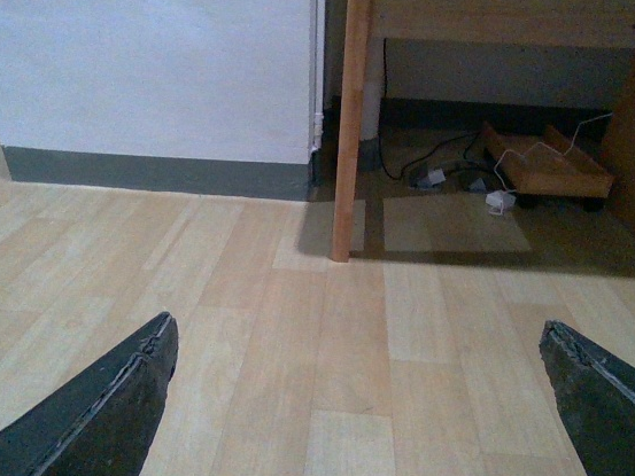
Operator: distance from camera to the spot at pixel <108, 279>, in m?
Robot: 0.945 metres.
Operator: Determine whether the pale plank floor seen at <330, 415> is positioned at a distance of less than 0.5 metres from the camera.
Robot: No.
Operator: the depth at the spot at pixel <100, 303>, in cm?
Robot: 88.1 centimetres.
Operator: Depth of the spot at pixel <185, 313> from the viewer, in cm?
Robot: 86.4 centimetres.
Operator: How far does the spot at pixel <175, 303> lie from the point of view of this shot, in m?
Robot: 0.888 metres.
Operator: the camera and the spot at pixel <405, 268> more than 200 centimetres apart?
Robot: No.
